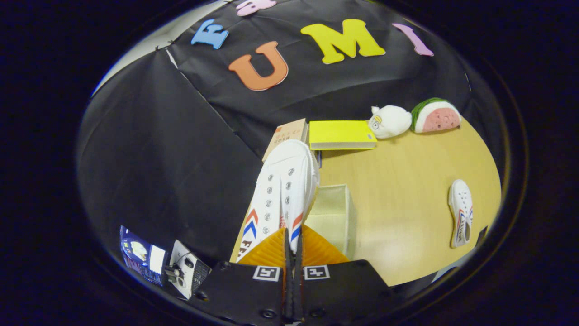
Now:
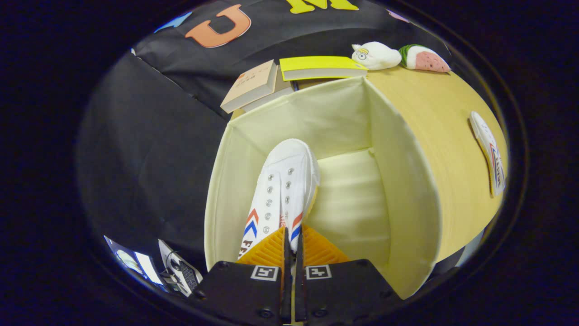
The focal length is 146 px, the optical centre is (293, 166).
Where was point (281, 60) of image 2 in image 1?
[311, 123]
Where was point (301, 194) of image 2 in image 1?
moved
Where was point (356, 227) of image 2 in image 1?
hidden
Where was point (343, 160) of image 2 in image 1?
[335, 217]
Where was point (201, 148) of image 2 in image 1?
[235, 178]
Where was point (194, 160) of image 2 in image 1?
[228, 187]
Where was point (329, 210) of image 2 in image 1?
hidden
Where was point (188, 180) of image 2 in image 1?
[219, 202]
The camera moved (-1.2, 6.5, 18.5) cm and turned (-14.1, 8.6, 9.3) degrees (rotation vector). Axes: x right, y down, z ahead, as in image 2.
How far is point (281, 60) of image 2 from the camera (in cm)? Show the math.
In image 1: (311, 123)
Lens distortion: too large to triangulate
Depth by eye ≈ 37.6 cm
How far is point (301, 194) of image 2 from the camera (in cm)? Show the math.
In image 1: it moved, so can't triangulate
Depth by eye ≈ 13.6 cm
